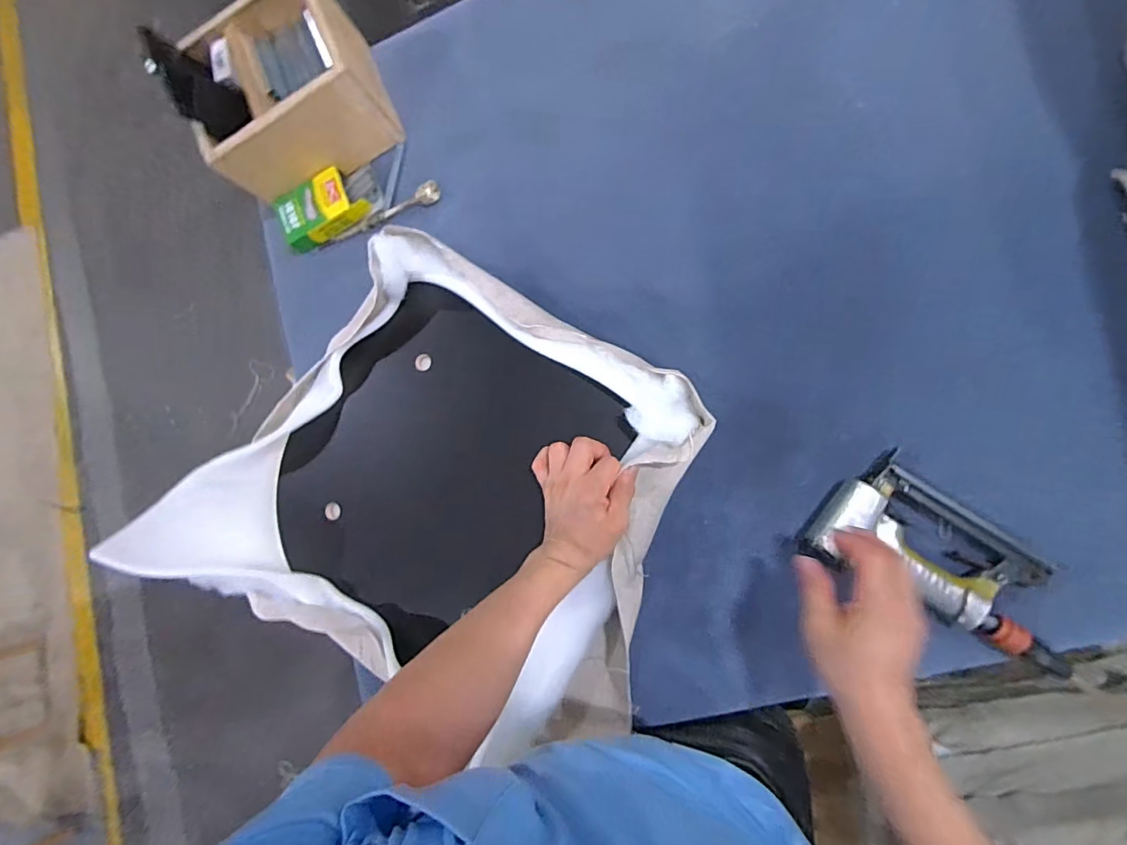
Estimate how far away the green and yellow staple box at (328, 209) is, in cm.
72.4
